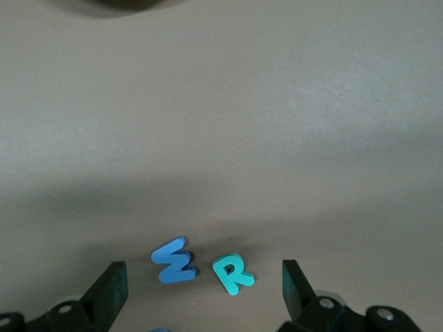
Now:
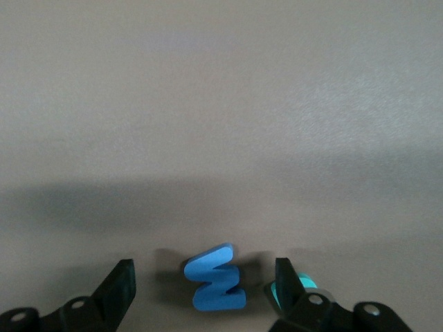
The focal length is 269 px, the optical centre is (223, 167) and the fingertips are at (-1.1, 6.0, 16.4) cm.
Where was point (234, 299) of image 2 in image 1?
[187, 274]
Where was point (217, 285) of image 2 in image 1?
[175, 265]
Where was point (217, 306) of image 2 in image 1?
[176, 279]
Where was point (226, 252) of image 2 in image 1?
[179, 242]
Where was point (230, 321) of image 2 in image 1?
[187, 289]
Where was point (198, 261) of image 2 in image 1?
[160, 250]
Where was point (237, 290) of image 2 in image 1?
[189, 267]
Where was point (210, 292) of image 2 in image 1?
[170, 270]
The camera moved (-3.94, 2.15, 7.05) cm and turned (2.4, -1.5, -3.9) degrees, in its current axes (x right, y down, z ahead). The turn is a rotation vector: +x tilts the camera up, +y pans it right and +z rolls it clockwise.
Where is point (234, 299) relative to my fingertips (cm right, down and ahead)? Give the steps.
Match in image 1: (187, 274)
Lens distortion: small
Without the rotation = (187, 274) rotated by (-2.4, 1.5, 3.9) degrees = (186, 284)
Disparity in x = 186 - 234 = -48 px
Pixels from centre = 186 - 223 = -37 px
Depth = (focal length * move right - pixels from centre * move ahead) / disparity = (269 * (-3.94) - (-37) * 7.05) / (-48) = (-1059.86 - (-260.85)) / (-48) = -799.01 / (-48) = 16.6 cm
Right of the camera ≈ 0.7 cm
Down from the camera ≈ 8.3 cm
Offset = (right, down, depth) - fingertips = (0.7, 8.3, 16.6) - (-1.1, 6.0, 16.4) = (1.8, 2.3, 0.2) cm
Would the fingertips close on that exact spot? no
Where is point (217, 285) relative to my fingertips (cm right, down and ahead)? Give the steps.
Match in image 1: (175, 265)
Lens distortion: small
Without the rotation = (175, 265) rotated by (-2.4, 1.5, 3.9) degrees = (175, 274)
Disparity in x = 175 - 217 = -42 px
Pixels from centre = 175 - 223 = -48 px
Depth = (focal length * move right - pixels from centre * move ahead) / disparity = (269 * (-3.94) - (-48) * 7.05) / (-42) = (-1059.86 - (-338.4)) / (-42) = -721.46 / (-42) = 17.2 cm
Right of the camera = (x - centre x) * depth / focal length = (217 - 223) * 17.2 / 269 = -0.4 cm
Down from the camera = (y - centre y) * depth / focal length = (285 - 167) * 17.2 / 269 = 7.5 cm
Offset = (right, down, depth) - fingertips = (-0.4, 7.5, 17.2) - (-1.1, 6.0, 16.4) = (0.7, 1.5, 0.8) cm
Would the fingertips close on that exact spot? maybe
